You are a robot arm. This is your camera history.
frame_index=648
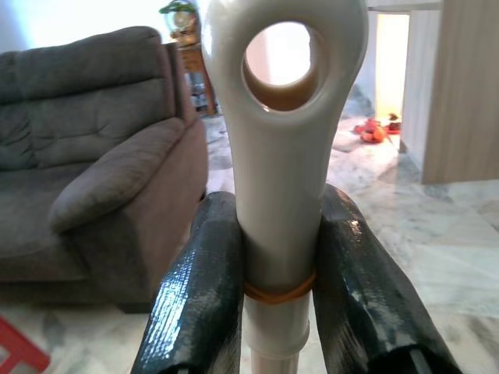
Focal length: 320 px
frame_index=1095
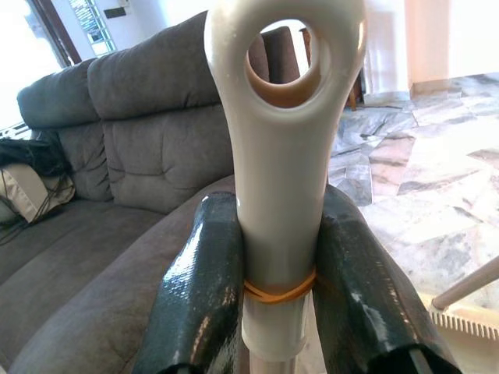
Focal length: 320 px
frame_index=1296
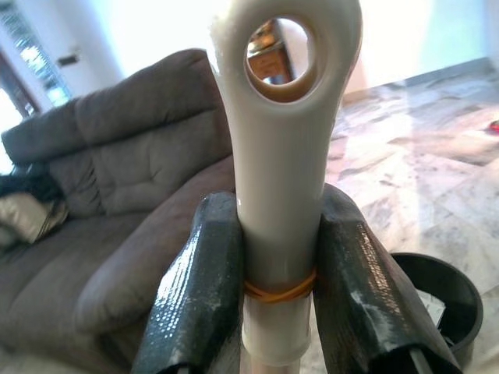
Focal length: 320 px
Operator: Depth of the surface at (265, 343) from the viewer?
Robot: ~9.8 centimetres.
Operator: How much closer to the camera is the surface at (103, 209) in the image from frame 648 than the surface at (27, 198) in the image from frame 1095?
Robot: 27.6 centimetres.
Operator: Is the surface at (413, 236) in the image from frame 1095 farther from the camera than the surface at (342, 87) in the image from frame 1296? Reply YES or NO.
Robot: YES.
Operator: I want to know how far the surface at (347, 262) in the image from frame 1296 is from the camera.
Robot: ~6.1 centimetres.
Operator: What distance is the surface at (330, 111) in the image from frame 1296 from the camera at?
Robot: ~6.4 centimetres.
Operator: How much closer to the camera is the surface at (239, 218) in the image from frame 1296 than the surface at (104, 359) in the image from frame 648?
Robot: 97.8 centimetres.
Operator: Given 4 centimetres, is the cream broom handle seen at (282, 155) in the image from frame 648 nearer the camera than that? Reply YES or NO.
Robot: NO.
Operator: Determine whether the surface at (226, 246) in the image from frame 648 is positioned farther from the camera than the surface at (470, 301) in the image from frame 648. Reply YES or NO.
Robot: NO.
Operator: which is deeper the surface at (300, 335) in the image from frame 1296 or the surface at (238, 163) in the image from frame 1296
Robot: The surface at (300, 335) in the image from frame 1296.
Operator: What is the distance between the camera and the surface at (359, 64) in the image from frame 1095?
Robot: ~6.2 centimetres.
